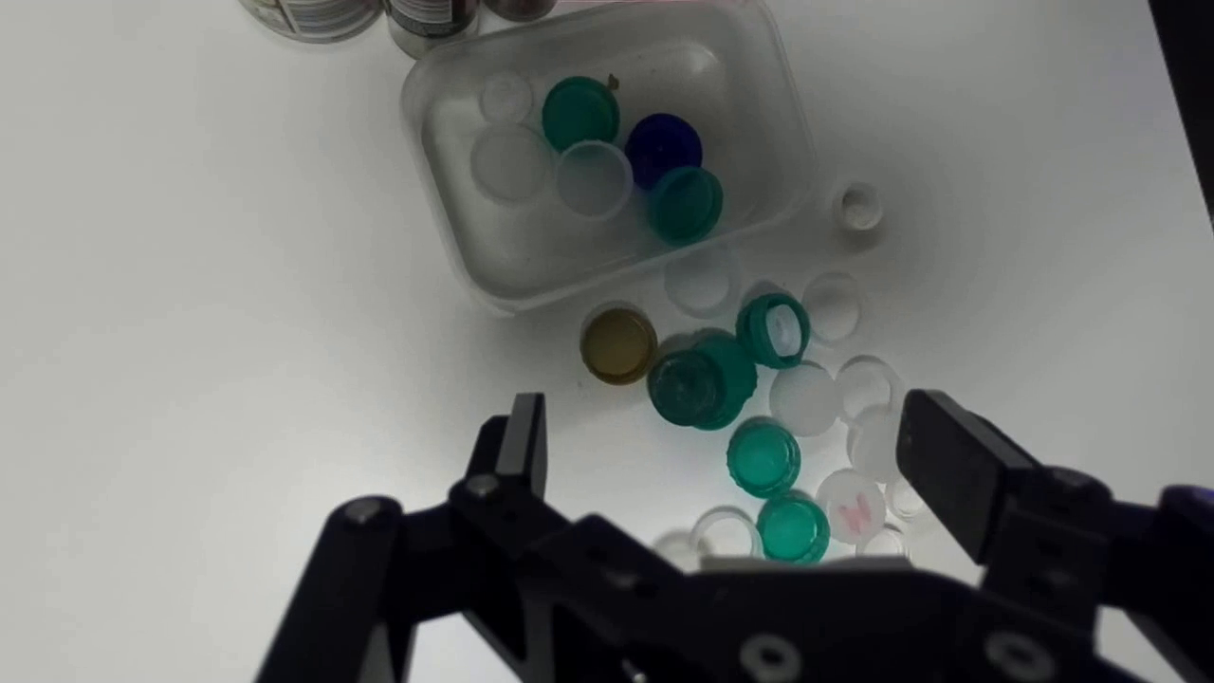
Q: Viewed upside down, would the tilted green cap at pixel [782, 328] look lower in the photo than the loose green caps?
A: yes
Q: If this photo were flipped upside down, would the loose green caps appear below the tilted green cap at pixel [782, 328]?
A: no
